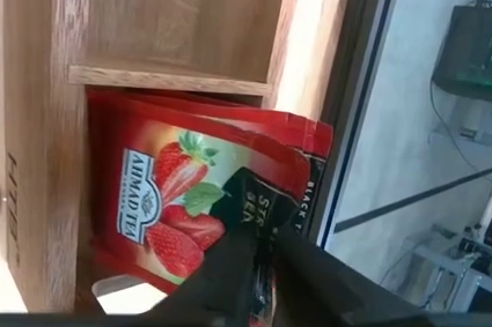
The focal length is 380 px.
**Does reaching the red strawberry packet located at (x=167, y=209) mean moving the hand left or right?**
left

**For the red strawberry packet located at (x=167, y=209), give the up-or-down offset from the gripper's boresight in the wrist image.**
up 6 mm

